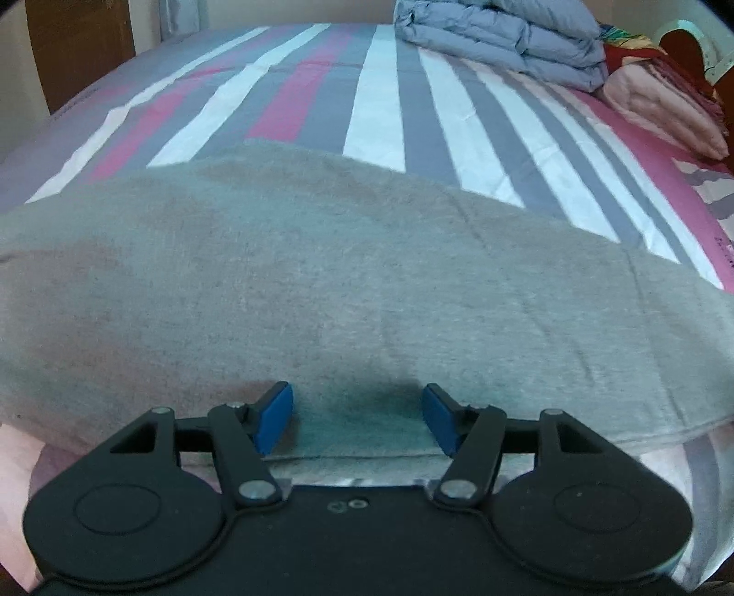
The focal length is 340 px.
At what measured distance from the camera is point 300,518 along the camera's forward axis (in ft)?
0.17

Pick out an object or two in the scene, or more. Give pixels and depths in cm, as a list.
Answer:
- folded blue-grey quilted duvet [500,37]: 53.7 cm

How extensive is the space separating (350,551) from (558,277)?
21.7 cm

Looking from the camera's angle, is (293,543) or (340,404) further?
(340,404)

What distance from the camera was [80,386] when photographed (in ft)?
0.47

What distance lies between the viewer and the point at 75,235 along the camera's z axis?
0.675 ft

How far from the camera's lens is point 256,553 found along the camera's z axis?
0.144 ft

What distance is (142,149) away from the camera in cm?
29.2

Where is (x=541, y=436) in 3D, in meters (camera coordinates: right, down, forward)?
(0.050, 0.033, 0.079)

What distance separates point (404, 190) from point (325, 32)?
82.1 cm

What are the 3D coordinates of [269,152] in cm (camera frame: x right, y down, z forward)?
(-7.1, -12.8, 24.3)

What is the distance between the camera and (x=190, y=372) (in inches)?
6.01

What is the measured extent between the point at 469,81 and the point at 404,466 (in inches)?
22.57

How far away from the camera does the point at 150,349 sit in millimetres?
159

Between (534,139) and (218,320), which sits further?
(534,139)

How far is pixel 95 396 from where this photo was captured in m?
0.14

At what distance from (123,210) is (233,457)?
0.818 feet

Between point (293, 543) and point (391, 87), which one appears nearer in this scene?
point (293, 543)
